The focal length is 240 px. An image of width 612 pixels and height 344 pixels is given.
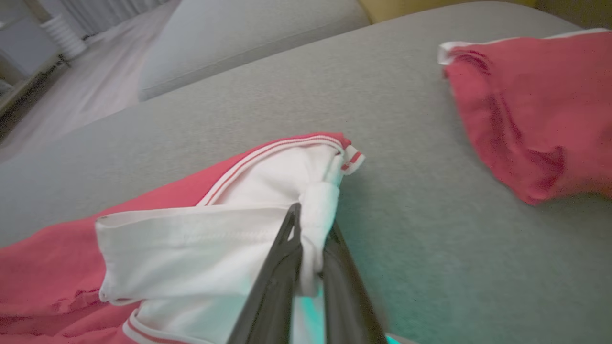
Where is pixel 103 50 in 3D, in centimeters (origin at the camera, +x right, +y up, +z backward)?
(-195.8, 136.3, -218.5)

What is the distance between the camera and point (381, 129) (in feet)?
0.654

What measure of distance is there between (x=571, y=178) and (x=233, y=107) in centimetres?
28.1

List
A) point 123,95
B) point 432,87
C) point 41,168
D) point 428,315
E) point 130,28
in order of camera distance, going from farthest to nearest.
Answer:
point 130,28 > point 123,95 > point 41,168 > point 432,87 > point 428,315

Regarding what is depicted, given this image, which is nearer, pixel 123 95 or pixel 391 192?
pixel 391 192

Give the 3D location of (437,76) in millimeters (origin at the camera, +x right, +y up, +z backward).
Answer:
(126, 110, -223)

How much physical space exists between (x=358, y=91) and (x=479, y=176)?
0.134 m

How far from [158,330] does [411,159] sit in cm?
19.2

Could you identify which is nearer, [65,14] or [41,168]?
[41,168]

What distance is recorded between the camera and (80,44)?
237.7 centimetres

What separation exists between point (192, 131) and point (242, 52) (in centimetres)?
30.9

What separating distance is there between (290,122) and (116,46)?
2.922 m

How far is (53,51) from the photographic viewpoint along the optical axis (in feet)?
6.655

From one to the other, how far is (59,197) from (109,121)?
0.146 meters

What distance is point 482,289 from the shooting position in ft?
0.411

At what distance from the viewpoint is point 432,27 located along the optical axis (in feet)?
0.939

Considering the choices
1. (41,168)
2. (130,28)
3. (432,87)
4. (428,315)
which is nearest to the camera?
(428,315)

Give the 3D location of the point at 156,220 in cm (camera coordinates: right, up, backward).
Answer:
(-7.1, -1.4, -11.0)

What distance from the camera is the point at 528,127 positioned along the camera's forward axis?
126mm

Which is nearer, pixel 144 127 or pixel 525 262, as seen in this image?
pixel 525 262

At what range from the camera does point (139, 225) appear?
0.110 m

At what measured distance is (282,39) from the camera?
1.550 feet

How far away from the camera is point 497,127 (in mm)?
148
